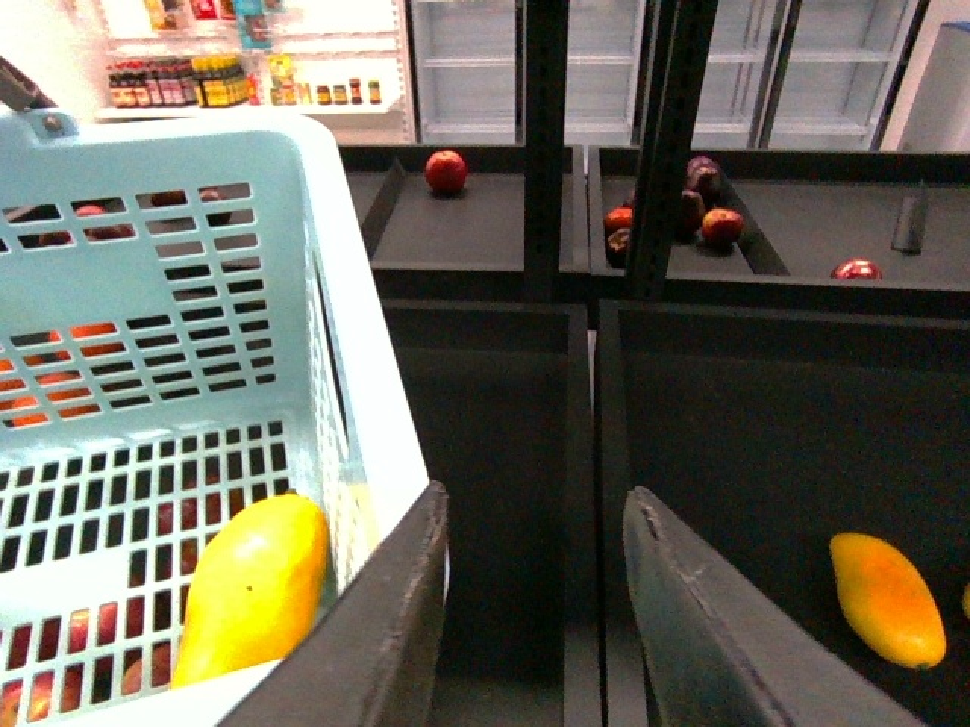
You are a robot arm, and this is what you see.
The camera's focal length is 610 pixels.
Does `assert z(the oblong orange-yellow fruit at (887, 599)) >= z(the lone red apple)` pass, with z the distance along the camera's optical axis?
no
If a sonar at the camera pinged, whose echo would come back last, the lone red apple or the oblong orange-yellow fruit at (887, 599)?
the lone red apple
If this photo were flipped horizontally, which side of the lone red apple would the oblong orange-yellow fruit at (887, 599) appear on, right or left?
left
If pixels are streamed from the bottom row upward, does the lone red apple arrive after the oblong orange-yellow fruit at (887, 599)?
yes
Suppose the picture is spun 180°: on which side of the lone red apple does the oblong orange-yellow fruit at (887, 599) land, right or left?
left
